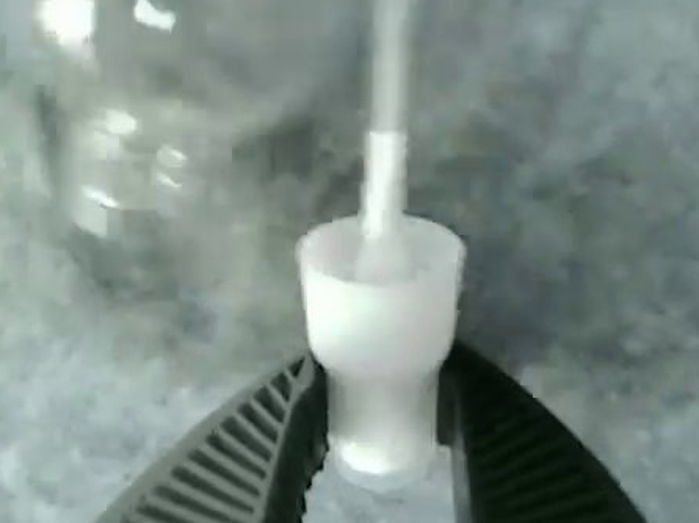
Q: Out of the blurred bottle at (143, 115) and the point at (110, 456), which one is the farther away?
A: the point at (110, 456)
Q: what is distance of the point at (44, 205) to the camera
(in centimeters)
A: 12.2 cm
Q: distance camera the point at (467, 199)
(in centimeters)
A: 11.1 cm
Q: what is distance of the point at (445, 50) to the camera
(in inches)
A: 4.1 in
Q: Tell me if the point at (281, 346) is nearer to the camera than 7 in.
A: yes
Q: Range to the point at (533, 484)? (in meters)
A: 0.091 m
